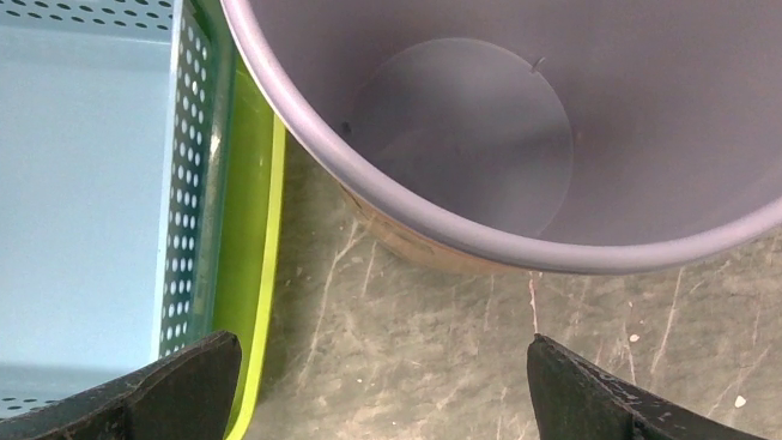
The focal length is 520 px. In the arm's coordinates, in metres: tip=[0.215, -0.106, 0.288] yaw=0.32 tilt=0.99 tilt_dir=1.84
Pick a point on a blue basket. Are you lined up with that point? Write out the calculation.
Blue basket: at (59, 181)
Spot straight below the gripper: (367, 336)
Error right in the image ≈ -0.231 m
Error up in the image ≈ 0.111 m
Image right, in the arm's axes = (cos(yaw), sin(yaw)) = (cos(0.32), sin(0.32)) = (0.949, 0.315)
Image up, in the arm's axes = (-sin(yaw), cos(yaw)) = (-0.315, 0.949)
Move = error right × image right + error up × image up = -0.231 × (0.949, 0.315) + 0.111 × (-0.315, 0.949) = (-0.254, 0.033) m
New position = tip + move = (0.215, -0.106) + (-0.254, 0.033) = (-0.039, -0.073) m
Distance to move = √((-0.254)² + 0.033²) = 0.256 m
Lined up (within 0.02 m)? 0.256 ≥ 0.02, so no
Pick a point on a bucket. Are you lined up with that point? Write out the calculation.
Bucket: at (570, 131)
Spot straight below the gripper: (367, 336)
Error right in the image ≈ 0.171 m
Error up in the image ≈ 0.178 m
Image right, in the arm's axes = (cos(yaw), sin(yaw)) = (cos(0.32), sin(0.32)) = (0.949, 0.315)
Image up, in the arm's axes = (-sin(yaw), cos(yaw)) = (-0.315, 0.949)
Move = error right × image right + error up × image up = 0.171 × (0.949, 0.315) + 0.178 × (-0.315, 0.949) = (0.106, 0.223) m
New position = tip + move = (0.215, -0.106) + (0.106, 0.223) = (0.321, 0.117) m
Distance to move = √(0.106² + 0.223²) = 0.247 m
Lined up (within 0.02 m)? 0.247 ≥ 0.02, so no
